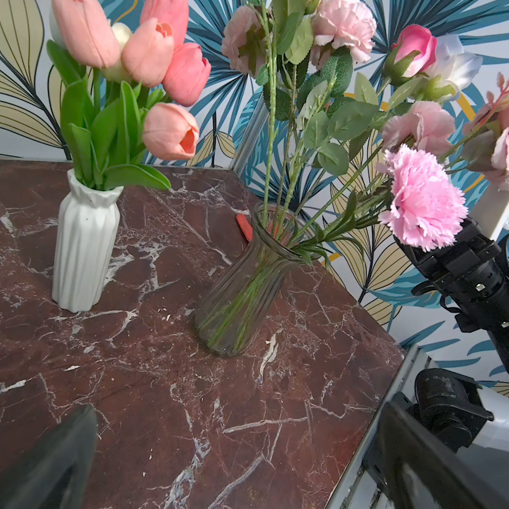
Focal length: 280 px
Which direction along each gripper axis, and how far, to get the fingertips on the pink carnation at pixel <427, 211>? 125 millimeters to the right, 27 millimeters up and 115 millimeters forward to reach the pink carnation at pixel <427, 211>.
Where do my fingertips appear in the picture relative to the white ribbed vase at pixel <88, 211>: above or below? In the picture, the fingertips are below the white ribbed vase at pixel <88, 211>.
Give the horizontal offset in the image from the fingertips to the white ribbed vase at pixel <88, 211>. From here, 154 millimeters to the left.
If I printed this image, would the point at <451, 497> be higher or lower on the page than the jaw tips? The point at <451, 497> is lower in the image.
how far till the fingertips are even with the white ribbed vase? Estimated 222 millimeters.
